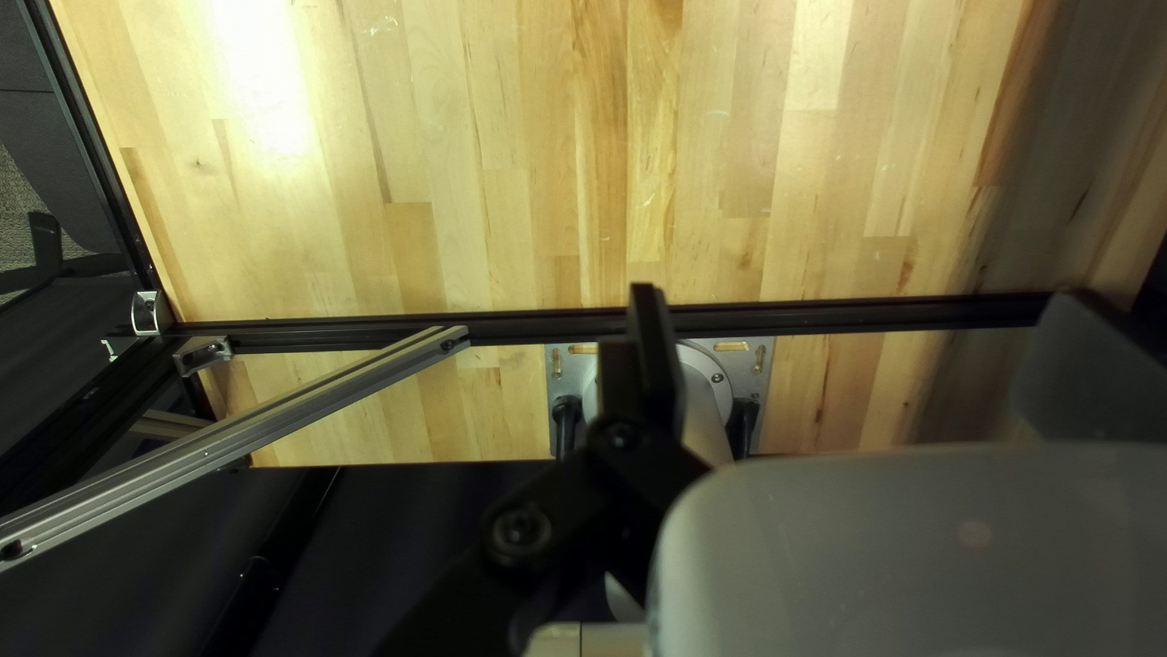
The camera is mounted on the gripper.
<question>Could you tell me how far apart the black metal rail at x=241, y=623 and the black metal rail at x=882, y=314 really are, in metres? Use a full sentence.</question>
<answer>The vector from the black metal rail at x=241, y=623 to the black metal rail at x=882, y=314 has a length of 0.701 metres.</answer>
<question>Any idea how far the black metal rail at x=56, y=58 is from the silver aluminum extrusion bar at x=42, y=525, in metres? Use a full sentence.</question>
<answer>The vector from the black metal rail at x=56, y=58 to the silver aluminum extrusion bar at x=42, y=525 has a length of 0.300 metres.</answer>
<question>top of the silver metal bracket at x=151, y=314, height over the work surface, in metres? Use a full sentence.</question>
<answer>The top of the silver metal bracket at x=151, y=314 is 0.019 metres above the work surface.</answer>
